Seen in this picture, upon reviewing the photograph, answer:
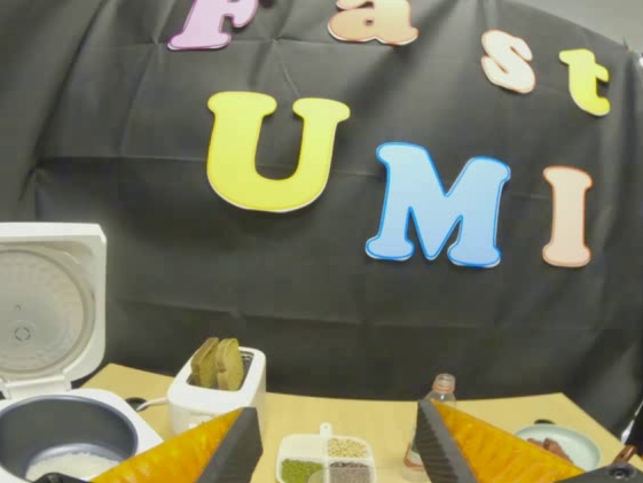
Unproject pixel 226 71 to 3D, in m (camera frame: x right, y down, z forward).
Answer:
(-0.257, -0.519, 0.865)

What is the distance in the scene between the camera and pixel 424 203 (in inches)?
34.88

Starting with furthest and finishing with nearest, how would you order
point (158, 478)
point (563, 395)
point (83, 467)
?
point (563, 395) > point (83, 467) > point (158, 478)

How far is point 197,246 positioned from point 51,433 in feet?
1.99

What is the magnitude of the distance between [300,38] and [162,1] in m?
0.50

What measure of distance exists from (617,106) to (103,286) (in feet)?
4.64

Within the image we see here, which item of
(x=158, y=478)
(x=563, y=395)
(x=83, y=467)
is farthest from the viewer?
(x=563, y=395)

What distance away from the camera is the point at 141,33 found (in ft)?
2.75

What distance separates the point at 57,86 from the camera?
79.2cm

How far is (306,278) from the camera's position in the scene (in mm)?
890

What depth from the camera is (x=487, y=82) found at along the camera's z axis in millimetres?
863

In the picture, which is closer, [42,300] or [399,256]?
[42,300]

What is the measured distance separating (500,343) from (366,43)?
1.01m

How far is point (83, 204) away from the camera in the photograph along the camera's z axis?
2.760 feet

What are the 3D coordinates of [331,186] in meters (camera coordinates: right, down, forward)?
(0.025, -0.153, 0.884)

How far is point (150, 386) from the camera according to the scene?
0.77 meters

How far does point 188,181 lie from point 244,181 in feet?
0.48

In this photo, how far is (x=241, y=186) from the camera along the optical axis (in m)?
0.88

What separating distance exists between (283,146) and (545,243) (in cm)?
75.2

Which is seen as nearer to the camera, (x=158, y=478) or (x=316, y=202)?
(x=158, y=478)

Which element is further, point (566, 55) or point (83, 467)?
point (566, 55)

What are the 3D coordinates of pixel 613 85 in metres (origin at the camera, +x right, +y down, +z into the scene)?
(0.945, -0.595, 0.801)

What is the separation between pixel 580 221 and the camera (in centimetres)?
84.7
